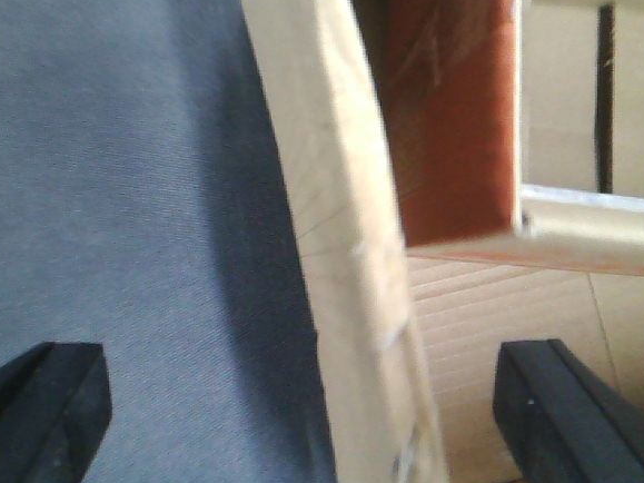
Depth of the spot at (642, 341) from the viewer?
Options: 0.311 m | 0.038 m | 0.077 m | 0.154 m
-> 0.311 m
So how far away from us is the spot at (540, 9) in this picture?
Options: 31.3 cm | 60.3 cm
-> 31.3 cm
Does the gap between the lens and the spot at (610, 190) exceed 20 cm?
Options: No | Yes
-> Yes
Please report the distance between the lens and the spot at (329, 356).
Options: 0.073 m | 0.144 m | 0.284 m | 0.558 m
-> 0.144 m
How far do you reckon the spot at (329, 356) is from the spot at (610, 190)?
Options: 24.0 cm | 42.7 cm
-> 24.0 cm
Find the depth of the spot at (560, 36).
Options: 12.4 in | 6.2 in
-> 12.4 in
